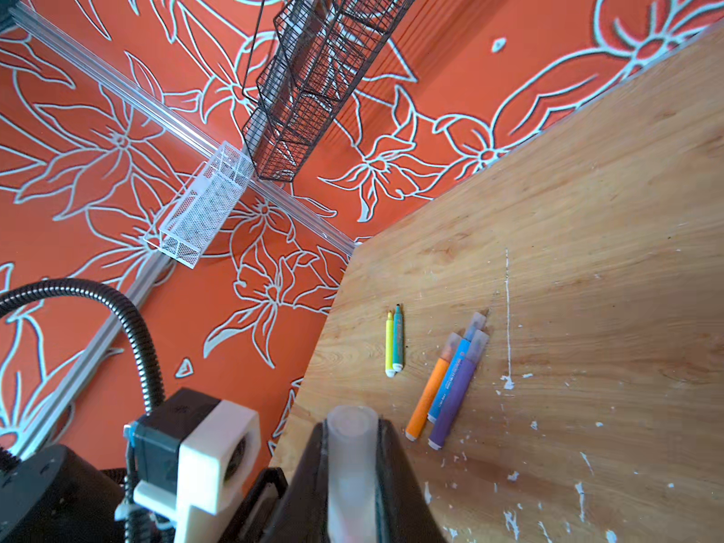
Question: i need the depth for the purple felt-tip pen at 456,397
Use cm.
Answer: 34.8cm

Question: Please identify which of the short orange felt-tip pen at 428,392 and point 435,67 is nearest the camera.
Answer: the short orange felt-tip pen at 428,392

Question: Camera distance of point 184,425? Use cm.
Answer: 13.6cm

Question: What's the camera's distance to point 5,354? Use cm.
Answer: 54.1cm

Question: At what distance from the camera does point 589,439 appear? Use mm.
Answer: 242mm

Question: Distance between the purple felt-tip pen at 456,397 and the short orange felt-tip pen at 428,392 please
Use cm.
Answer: 4.3cm

